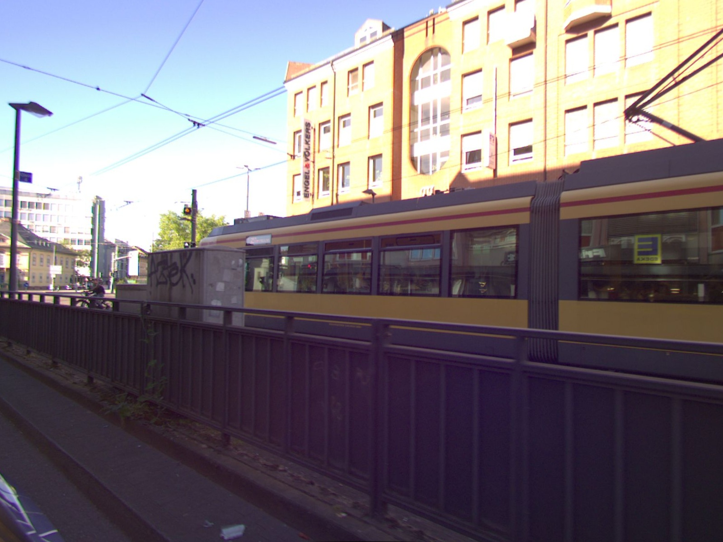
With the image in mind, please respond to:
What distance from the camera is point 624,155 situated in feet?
22.5

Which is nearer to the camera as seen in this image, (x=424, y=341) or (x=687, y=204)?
(x=687, y=204)

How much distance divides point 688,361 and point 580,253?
6.55 ft

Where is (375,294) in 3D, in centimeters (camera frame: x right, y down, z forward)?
(31, 48, 969)

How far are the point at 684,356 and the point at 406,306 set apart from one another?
467cm

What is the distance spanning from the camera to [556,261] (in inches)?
285

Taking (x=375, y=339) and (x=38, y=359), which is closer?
(x=38, y=359)

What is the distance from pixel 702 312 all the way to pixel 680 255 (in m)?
0.77

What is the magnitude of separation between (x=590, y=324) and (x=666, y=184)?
2.19 meters

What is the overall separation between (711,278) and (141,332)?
47.1ft

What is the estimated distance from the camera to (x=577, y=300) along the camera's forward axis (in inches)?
273

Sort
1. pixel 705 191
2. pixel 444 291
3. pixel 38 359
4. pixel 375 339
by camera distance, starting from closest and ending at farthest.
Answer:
pixel 705 191
pixel 38 359
pixel 444 291
pixel 375 339

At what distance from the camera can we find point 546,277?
24.0ft

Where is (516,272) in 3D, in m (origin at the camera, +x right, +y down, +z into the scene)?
(2.69, 0.02, 7.79)

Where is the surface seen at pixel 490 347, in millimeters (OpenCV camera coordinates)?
(2238, 1280, 7761)

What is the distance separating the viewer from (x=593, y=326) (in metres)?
6.72

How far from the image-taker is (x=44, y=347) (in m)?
6.22

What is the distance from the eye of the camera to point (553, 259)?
23.9 feet

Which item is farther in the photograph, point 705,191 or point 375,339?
point 375,339

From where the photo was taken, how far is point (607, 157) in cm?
706

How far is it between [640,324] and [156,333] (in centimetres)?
1324

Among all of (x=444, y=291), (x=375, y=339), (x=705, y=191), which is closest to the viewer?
(x=705, y=191)

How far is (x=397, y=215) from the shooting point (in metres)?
9.48
